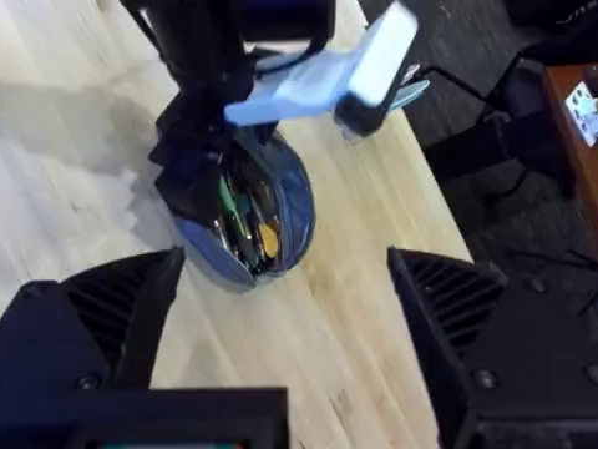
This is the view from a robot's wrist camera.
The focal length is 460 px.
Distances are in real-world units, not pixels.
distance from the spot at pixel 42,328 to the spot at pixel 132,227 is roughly 38 cm
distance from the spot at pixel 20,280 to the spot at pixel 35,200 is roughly 8 cm
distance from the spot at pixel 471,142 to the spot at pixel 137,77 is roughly 131 cm
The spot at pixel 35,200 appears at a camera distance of 44 cm.
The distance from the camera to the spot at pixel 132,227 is 48 cm.
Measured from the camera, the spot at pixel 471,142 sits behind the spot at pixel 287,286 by 100 cm.
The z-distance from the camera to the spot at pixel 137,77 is 52 cm.
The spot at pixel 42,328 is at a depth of 12 cm.
